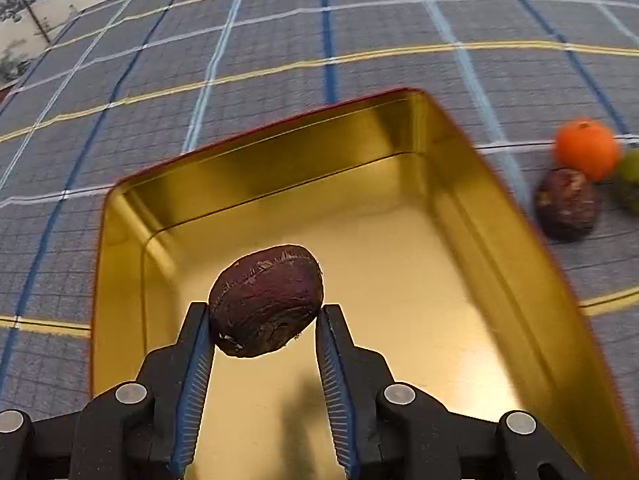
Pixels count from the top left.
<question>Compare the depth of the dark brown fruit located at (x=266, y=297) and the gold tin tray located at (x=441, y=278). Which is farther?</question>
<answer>The gold tin tray lies farther out.</answer>
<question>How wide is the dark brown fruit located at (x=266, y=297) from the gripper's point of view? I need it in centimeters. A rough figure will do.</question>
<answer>About 3 centimeters across.</answer>
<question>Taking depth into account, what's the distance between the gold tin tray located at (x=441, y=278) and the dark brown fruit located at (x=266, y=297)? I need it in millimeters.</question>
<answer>It comes to 109 millimeters.</answer>
